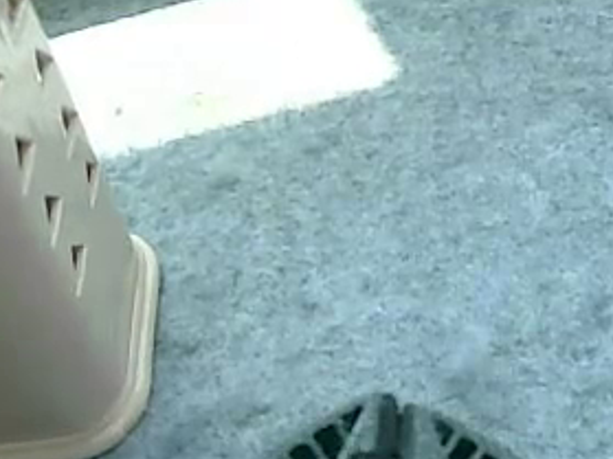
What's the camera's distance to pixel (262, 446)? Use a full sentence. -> Pixel (262, 446) lies at roughly 24 cm from the camera.
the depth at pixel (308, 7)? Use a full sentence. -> From the lens, pixel (308, 7) is about 37 cm away.
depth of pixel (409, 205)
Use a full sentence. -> In camera coordinates, pixel (409, 205) has a depth of 29 cm.
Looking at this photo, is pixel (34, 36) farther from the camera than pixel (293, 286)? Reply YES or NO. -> NO.
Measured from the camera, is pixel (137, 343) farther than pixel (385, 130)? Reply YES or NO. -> NO.
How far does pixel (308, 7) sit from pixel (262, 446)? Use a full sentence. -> The actual distance between pixel (262, 446) and pixel (308, 7) is close to 18 cm.
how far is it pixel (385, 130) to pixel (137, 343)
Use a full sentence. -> The Euclidean distance from pixel (385, 130) to pixel (137, 343) measures 10 cm.
